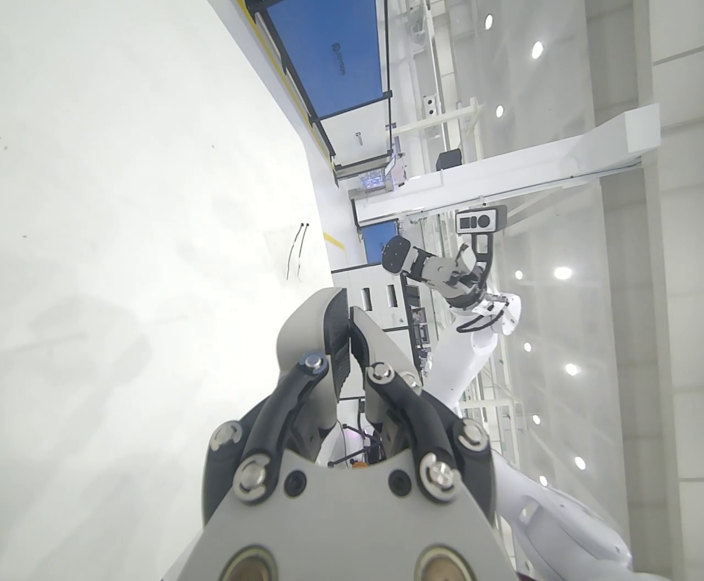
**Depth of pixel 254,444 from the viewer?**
It's about 0.2 feet away.

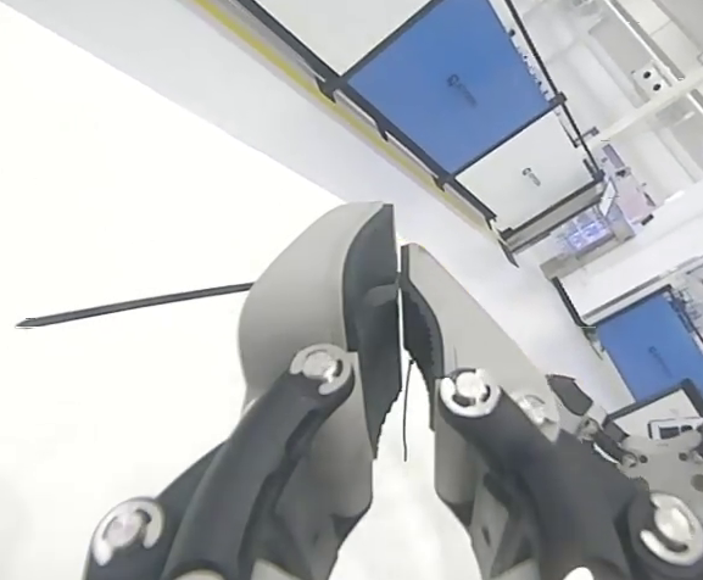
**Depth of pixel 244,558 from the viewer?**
It's about 0.2 feet away.

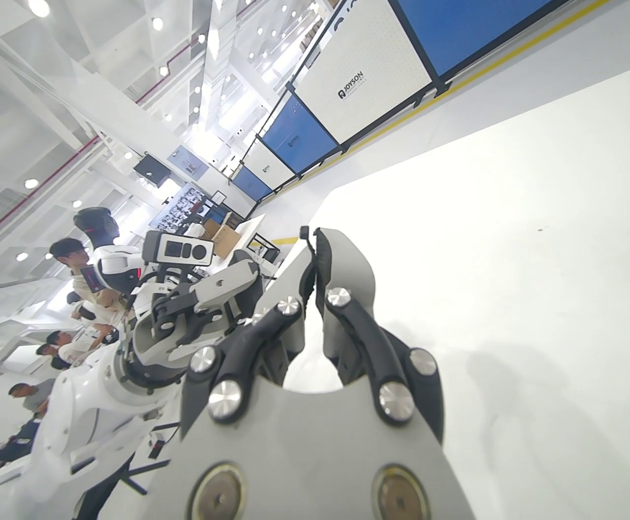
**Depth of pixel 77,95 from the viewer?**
It's about 12.2 feet away.

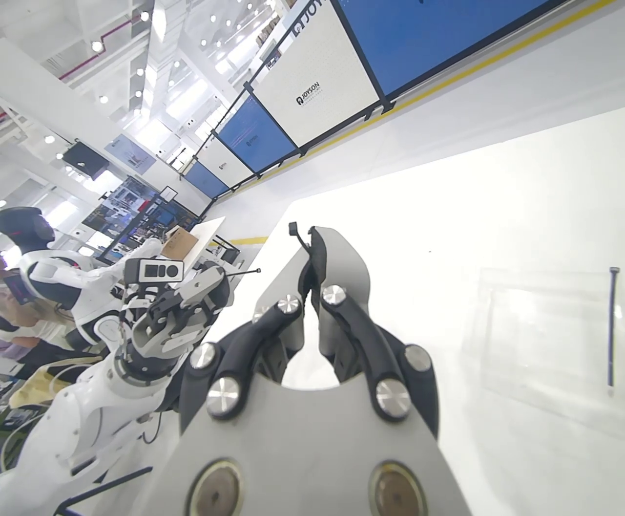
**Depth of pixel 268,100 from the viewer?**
It's about 8.7 feet away.

